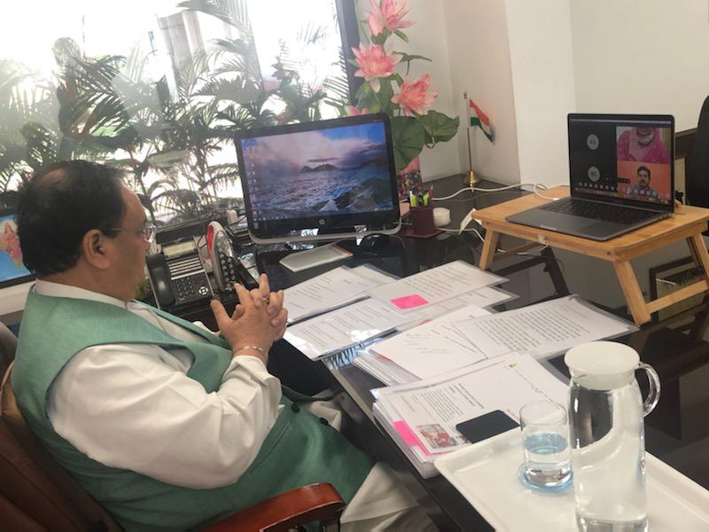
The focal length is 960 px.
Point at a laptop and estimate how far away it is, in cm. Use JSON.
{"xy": [612, 177], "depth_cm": 194.5}
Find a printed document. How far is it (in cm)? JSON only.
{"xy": [467, 399], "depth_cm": 163.9}
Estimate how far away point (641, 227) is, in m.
1.831
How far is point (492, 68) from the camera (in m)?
2.667
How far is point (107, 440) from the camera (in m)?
1.545
